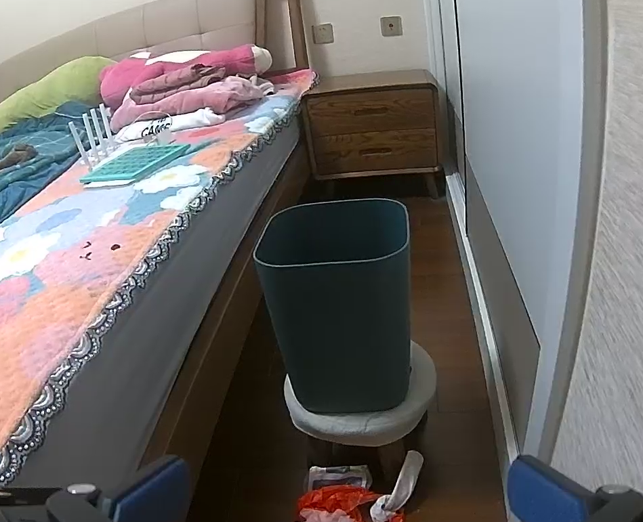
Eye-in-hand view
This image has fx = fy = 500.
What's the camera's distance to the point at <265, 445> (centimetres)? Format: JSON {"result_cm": 99.6}
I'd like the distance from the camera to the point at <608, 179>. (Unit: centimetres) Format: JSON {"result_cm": 38.4}
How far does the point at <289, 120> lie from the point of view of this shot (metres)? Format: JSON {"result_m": 1.706}
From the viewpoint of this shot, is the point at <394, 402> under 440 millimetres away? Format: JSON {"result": false}
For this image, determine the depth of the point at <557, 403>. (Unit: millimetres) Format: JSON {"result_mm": 534}
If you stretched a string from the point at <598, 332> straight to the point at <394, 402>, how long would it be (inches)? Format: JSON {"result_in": 18.0}
